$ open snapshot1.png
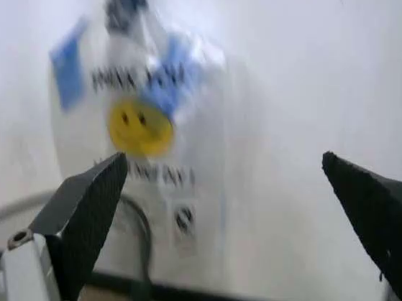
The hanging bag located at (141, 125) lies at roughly 44.9 cm from the camera.
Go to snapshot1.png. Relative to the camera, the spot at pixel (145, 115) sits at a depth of 44.2 cm.
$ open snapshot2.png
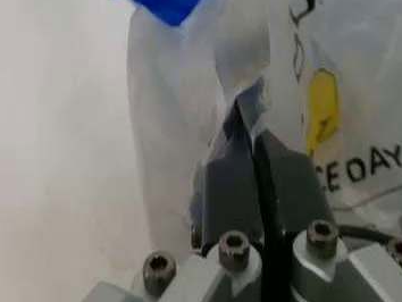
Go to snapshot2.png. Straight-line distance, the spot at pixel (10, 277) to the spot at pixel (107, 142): 37.0 cm.
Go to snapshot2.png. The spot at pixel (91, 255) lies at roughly 66.9 cm from the camera.
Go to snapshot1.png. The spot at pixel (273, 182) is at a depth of 45.7 cm.
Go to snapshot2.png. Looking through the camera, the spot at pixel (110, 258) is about 65.4 cm away.
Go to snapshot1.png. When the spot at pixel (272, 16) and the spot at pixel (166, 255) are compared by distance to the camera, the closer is the spot at pixel (272, 16).
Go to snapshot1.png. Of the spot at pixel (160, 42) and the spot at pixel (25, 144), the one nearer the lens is the spot at pixel (160, 42).
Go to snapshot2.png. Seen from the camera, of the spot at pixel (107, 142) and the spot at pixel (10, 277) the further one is the spot at pixel (10, 277).
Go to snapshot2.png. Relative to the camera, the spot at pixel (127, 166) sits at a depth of 58.1 cm.
